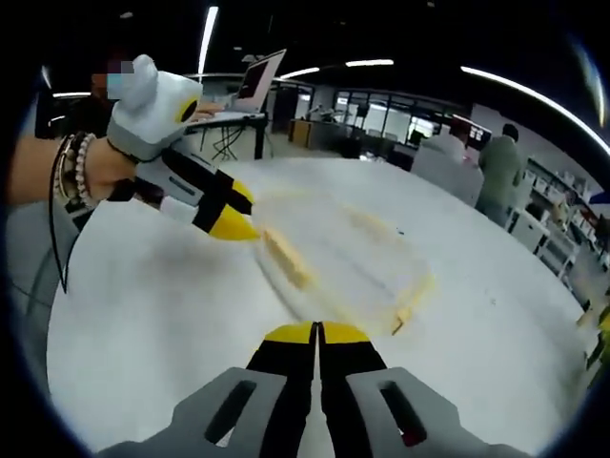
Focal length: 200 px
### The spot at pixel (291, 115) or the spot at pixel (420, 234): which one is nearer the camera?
spot at pixel (420, 234)

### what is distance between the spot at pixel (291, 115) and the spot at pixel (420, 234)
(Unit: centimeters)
581.4

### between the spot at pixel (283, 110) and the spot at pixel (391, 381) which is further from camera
spot at pixel (283, 110)

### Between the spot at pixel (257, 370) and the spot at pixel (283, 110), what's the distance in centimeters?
608.8

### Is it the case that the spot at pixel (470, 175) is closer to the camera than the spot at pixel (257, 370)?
No

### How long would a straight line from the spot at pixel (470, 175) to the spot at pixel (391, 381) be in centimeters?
129.0

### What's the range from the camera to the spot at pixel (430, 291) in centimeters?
22.7

